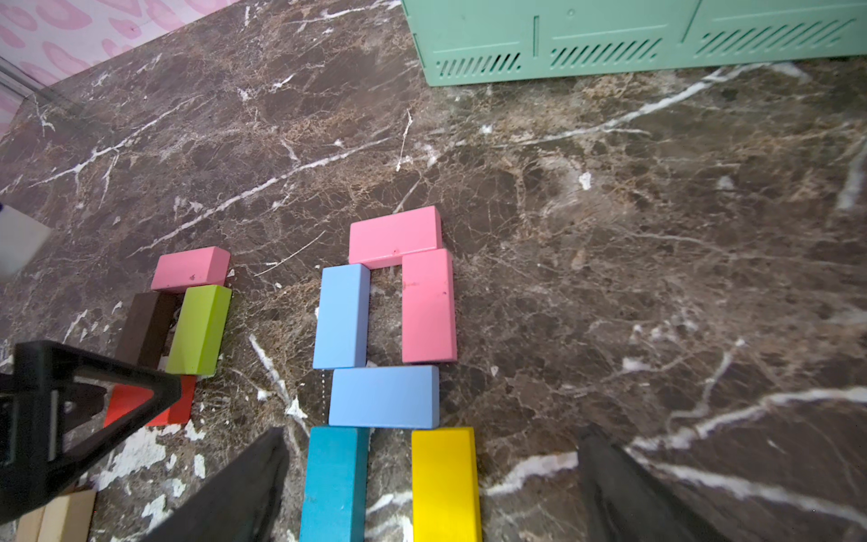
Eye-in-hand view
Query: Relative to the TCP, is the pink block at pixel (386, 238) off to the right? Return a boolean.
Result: False
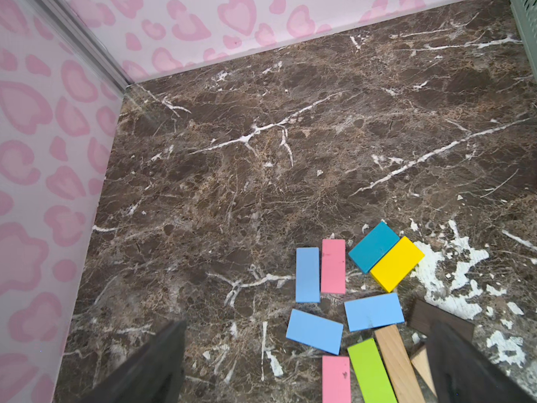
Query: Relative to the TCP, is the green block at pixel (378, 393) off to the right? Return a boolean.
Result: True
